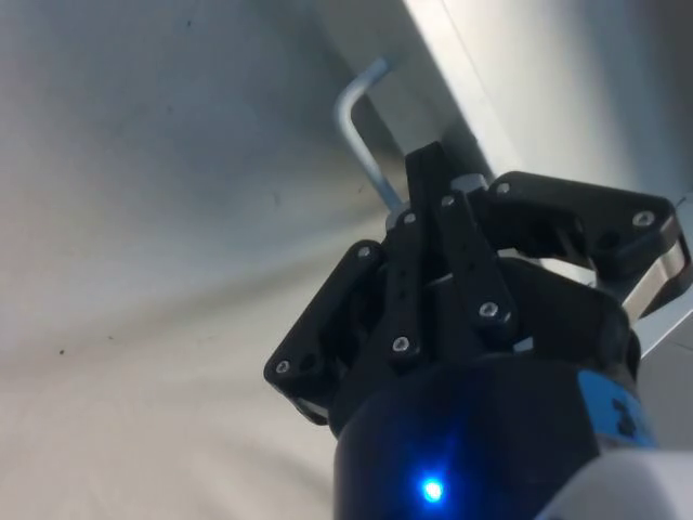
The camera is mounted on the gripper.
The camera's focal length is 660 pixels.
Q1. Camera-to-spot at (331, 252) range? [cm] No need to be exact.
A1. Maybe 56 centimeters.

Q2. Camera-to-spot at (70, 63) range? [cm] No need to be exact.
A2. Maybe 43 centimeters.

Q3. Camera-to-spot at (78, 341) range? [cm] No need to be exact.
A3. Maybe 48 centimeters.

